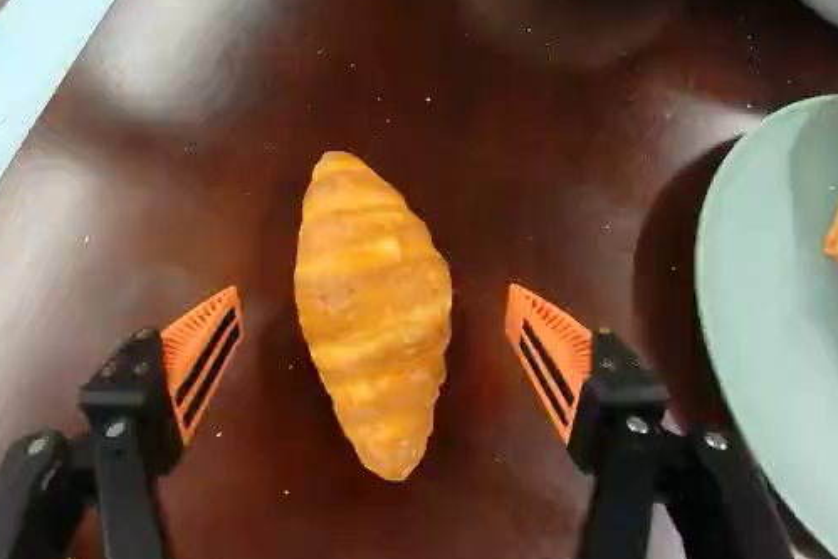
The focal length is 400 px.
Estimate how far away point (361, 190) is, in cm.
18.0
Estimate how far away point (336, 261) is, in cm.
16.1
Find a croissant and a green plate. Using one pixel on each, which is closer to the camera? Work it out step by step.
Croissant: at (377, 316), depth ≈ 15.4 cm
Green plate: at (763, 274), depth ≈ 20.0 cm
Depths: 15.4 < 20.0
Closer to the camera: croissant
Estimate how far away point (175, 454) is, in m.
0.13
